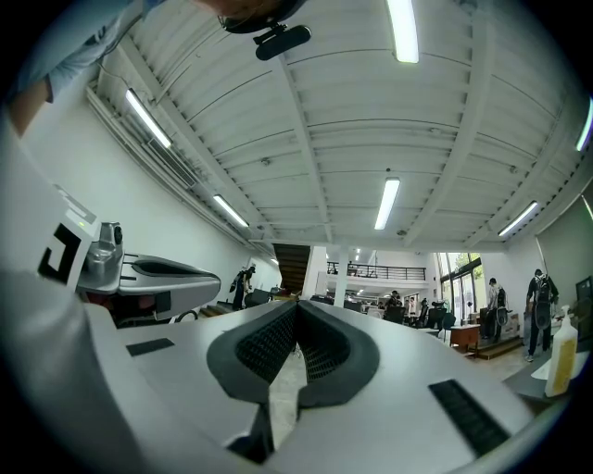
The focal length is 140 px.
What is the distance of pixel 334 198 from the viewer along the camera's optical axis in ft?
8.15

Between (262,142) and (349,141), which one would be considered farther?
(262,142)

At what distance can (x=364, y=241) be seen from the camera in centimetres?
344.0

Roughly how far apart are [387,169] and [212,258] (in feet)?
16.00

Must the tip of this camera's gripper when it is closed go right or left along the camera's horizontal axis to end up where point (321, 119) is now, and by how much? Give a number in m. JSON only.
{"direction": "right", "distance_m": 0.269}

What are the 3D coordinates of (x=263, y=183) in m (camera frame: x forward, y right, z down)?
(2.519, -0.650, -0.893)

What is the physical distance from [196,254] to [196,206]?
1399 mm

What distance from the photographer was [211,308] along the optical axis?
3.44 m

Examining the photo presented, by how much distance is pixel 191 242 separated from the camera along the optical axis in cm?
330.6

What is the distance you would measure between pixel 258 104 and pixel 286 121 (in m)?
0.41

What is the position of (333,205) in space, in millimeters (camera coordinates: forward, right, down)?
(2676, 688, -493)

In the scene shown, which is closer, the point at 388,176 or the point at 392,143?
the point at 392,143

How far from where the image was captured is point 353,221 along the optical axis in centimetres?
298.2

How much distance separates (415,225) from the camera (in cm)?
235.4

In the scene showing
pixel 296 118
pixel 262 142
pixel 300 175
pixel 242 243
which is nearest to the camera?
pixel 296 118

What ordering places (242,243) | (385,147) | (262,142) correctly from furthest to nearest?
(242,243)
(262,142)
(385,147)

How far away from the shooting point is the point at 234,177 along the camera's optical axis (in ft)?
8.20

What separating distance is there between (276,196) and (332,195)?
1.12m

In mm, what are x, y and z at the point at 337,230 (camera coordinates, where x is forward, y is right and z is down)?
(3468, 1007, -24)

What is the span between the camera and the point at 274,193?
2.73 m

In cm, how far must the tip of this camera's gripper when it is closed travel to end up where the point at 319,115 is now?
181.4

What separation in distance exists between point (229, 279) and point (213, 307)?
3.839ft

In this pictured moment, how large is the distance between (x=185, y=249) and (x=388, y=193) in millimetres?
4610

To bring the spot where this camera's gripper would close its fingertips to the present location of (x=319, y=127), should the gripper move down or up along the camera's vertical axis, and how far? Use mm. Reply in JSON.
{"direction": "up", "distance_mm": 1280}

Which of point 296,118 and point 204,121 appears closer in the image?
point 296,118

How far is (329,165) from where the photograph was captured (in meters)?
1.88

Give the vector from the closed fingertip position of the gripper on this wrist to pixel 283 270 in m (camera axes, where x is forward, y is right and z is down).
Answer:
(5.057, -0.528, 1.460)
